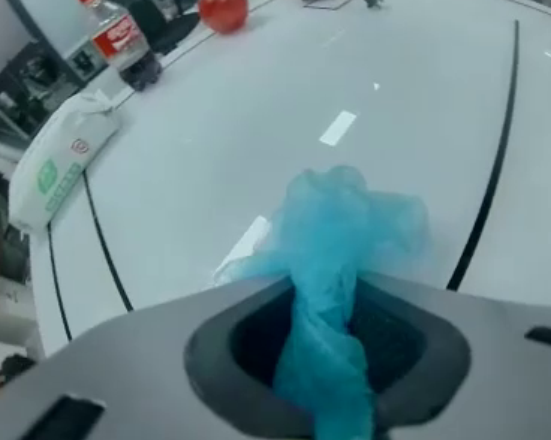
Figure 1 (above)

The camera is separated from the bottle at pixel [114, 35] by 19.8 cm.
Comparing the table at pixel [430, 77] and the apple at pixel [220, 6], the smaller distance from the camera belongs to the table.
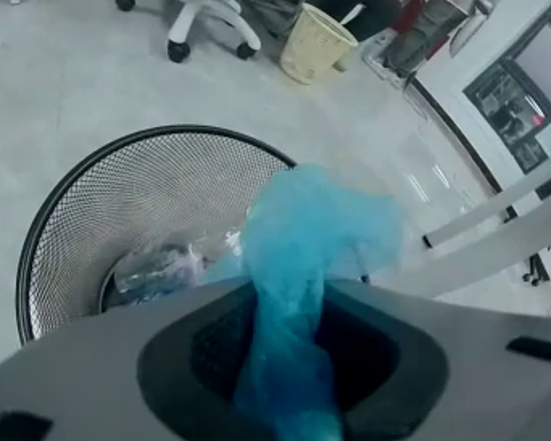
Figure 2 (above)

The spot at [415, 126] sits 151.9 cm from the camera.
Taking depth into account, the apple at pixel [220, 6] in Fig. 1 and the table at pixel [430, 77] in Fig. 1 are 29.9 cm apart.
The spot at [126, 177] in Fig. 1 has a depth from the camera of 20.6 cm.
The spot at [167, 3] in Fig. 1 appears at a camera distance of 176.0 cm.
